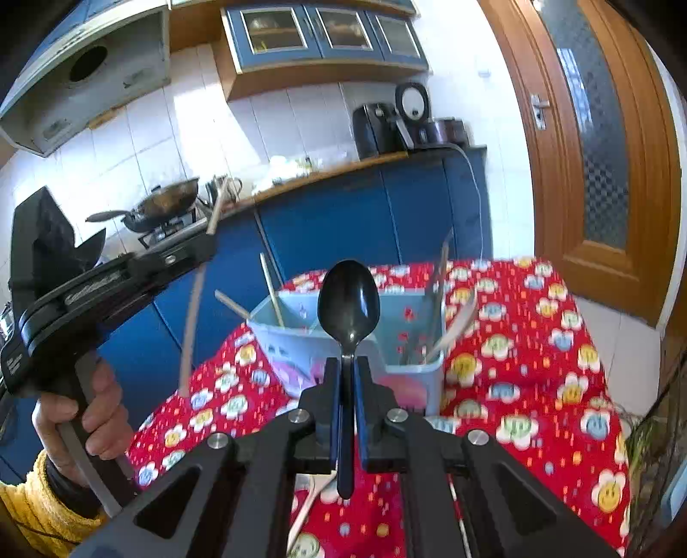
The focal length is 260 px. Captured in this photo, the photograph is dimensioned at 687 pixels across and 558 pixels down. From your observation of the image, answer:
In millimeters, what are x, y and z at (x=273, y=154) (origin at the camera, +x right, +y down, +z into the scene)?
(-341, -690, 1097)

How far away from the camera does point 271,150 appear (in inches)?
42.76

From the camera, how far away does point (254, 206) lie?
0.677m

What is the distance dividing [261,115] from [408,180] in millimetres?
774

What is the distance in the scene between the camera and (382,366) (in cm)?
20.6

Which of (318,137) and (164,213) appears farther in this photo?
(318,137)

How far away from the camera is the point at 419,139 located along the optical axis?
1.147m

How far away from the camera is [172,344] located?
25.65 inches

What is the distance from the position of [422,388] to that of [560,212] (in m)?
1.319

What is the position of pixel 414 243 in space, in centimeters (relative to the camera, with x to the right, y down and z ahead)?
(28.9, -22.5, 104.6)

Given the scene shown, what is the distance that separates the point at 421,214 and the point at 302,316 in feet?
2.908

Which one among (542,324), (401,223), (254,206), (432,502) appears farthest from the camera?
(401,223)

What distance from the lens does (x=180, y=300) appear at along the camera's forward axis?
0.638 meters

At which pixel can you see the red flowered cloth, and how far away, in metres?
(536, 386), 0.215 metres

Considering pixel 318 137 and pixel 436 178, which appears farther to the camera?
pixel 318 137

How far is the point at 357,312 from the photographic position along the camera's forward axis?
12.3 cm

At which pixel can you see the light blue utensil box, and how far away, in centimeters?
[412,339], 25.8 centimeters

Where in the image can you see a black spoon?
(348, 301)

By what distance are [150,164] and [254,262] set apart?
2.519ft

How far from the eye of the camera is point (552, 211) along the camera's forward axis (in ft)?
3.134
